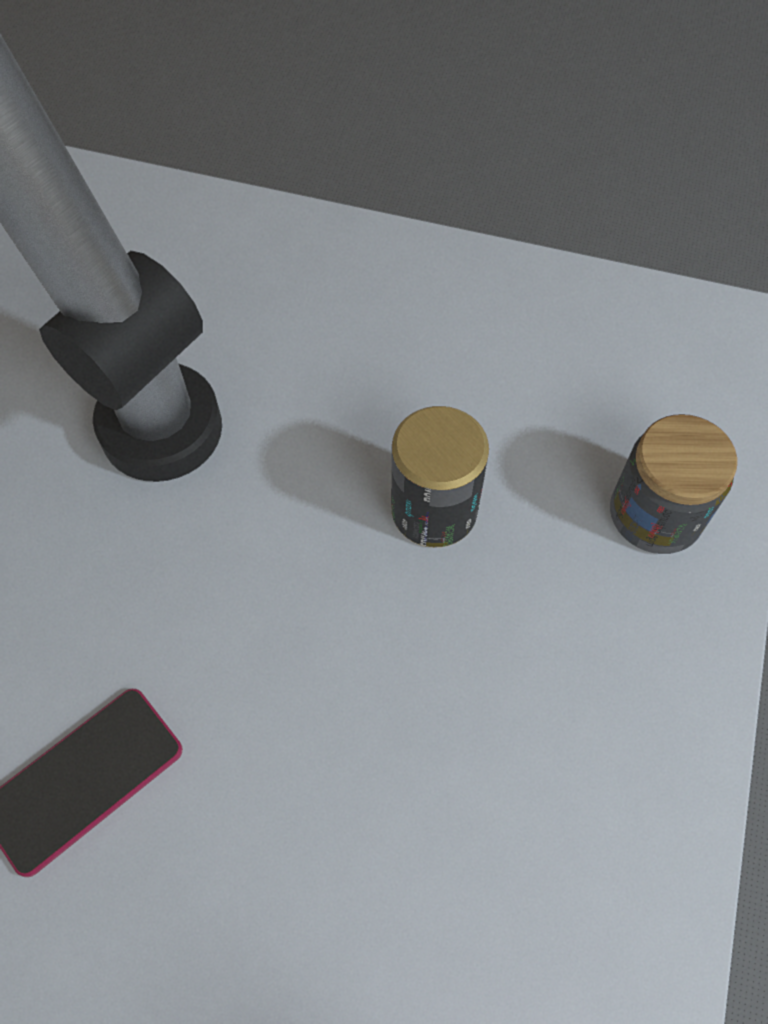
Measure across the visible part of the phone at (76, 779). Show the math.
Physical size ≈ 6.8 cm
Edges: (51, 748), (106, 816)
Apparent size = sqrt((106 - 51)^2 + (816 - 748)^2) = 87 px
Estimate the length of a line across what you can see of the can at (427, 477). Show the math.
Physical size ≈ 7.1 cm
Edges: (391, 477), (484, 477)
Apparent size = 484 - 391 = 93 px
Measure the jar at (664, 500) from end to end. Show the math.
Physical size ≈ 11.8 cm
Edges: (641, 548), (705, 420)
Apparent size = sqrt((705 - 641)^2 + (548 - 420)^2) = 143 px
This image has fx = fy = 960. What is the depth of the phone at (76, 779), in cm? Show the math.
Distance = focal length * physical size / apparent size = 960 * 6.8 / 87 = 75.0 cm
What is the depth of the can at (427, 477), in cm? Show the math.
Distance = focal length * physical size / apparent size = 960 * 7.1 / 93 = 73.3 cm
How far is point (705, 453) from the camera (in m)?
0.730
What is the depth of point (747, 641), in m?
0.767
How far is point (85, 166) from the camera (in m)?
1.009
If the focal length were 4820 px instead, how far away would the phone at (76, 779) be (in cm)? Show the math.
Distance = focal length * physical size / apparent size = 4820 * 6.8 / 87 = 376.7 cm
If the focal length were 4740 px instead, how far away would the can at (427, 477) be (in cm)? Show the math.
Distance = focal length * physical size / apparent size = 4740 * 7.1 / 93 = 361.9 cm
